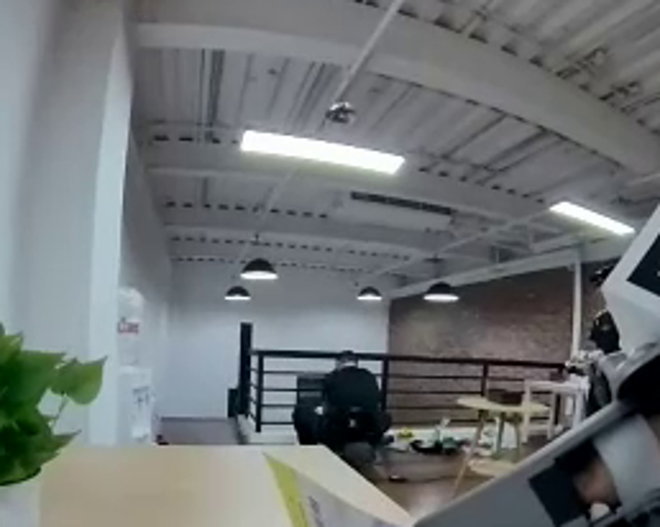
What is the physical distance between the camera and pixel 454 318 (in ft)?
17.714

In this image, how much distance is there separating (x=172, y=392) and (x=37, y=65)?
13.927 feet

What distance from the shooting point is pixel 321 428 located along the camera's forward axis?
2894 millimetres

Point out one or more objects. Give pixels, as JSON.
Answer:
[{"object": "book", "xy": [336, 510]}]

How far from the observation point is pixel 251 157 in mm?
3870

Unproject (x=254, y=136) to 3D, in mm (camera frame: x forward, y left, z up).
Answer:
(2588, 473, 853)

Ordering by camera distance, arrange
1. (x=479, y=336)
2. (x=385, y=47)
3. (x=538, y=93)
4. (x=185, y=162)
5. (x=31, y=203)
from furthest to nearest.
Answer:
(x=479, y=336)
(x=185, y=162)
(x=538, y=93)
(x=385, y=47)
(x=31, y=203)

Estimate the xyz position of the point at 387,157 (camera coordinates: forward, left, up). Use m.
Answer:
(2.908, -0.417, 0.765)

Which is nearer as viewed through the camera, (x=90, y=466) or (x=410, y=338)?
(x=90, y=466)

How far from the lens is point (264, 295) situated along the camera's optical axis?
5293 millimetres

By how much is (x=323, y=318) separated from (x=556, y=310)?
307.3 centimetres

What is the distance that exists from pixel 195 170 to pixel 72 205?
248.2cm

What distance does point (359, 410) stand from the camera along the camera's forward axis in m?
2.894

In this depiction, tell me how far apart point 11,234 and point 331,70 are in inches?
96.89

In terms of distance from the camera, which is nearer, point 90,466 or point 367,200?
point 90,466

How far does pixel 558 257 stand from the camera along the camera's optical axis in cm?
515.5

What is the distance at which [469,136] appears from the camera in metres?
3.693

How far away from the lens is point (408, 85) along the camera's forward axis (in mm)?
3038
